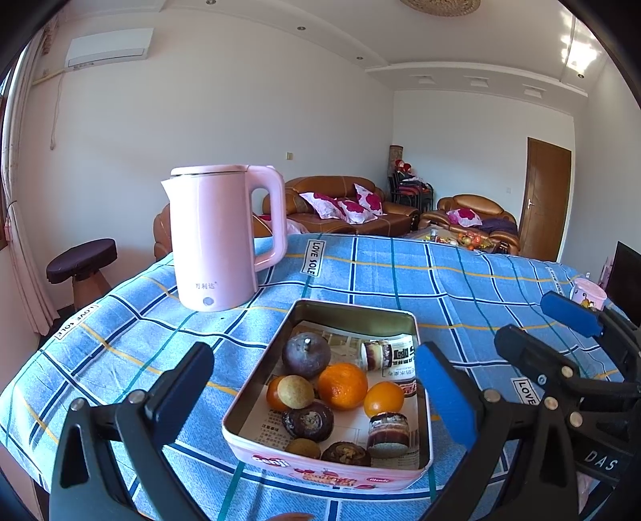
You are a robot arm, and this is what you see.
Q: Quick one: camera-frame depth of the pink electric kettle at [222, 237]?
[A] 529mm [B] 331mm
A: B
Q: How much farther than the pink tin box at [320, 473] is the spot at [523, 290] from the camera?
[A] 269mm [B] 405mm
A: A
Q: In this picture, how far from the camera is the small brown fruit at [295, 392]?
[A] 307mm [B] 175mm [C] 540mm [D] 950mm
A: B
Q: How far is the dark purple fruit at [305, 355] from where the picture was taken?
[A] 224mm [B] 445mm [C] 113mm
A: A
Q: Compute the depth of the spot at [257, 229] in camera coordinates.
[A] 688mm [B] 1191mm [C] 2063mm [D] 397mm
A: B
